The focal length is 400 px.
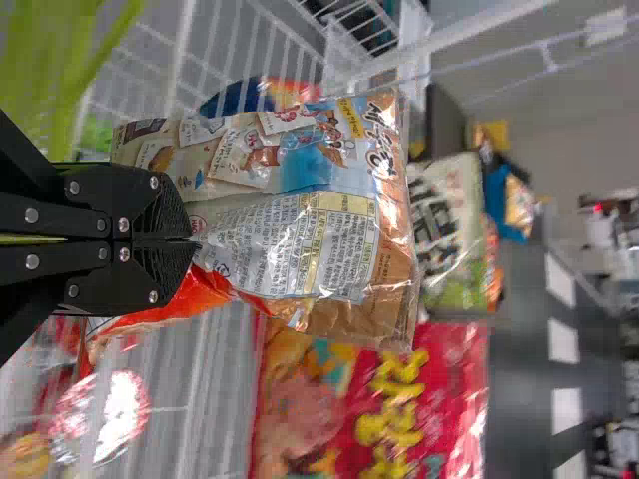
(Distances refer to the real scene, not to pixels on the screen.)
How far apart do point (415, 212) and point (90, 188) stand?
32.3 centimetres

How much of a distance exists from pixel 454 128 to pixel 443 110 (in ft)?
0.274

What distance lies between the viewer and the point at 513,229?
1489 millimetres

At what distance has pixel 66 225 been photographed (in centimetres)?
11.1

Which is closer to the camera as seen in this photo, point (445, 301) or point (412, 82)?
point (445, 301)

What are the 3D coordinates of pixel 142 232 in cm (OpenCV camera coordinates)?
(-6.7, -0.2, 14.4)

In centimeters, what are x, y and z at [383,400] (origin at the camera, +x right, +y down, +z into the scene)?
(5.2, 14.2, 33.9)

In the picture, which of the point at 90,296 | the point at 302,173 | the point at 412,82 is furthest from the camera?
the point at 412,82

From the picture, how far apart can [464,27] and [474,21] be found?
0.039 feet

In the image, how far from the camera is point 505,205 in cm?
141.6

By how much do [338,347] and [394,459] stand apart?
0.102 metres

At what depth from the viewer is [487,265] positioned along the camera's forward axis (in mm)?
399

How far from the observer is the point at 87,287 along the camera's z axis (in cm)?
12.3

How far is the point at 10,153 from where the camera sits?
0.316 ft

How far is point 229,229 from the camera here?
17.2 centimetres

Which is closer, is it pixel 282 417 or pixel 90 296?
pixel 90 296

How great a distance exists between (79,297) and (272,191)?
0.084 meters

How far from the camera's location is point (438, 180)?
0.413 m

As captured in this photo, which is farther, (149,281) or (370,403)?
(370,403)

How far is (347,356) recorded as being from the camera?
14.15 inches

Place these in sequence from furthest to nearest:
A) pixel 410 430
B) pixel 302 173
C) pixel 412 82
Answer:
pixel 412 82, pixel 410 430, pixel 302 173

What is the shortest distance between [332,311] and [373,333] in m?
0.024

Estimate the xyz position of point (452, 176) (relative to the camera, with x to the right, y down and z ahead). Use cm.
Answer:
(13.6, -6.5, 41.4)
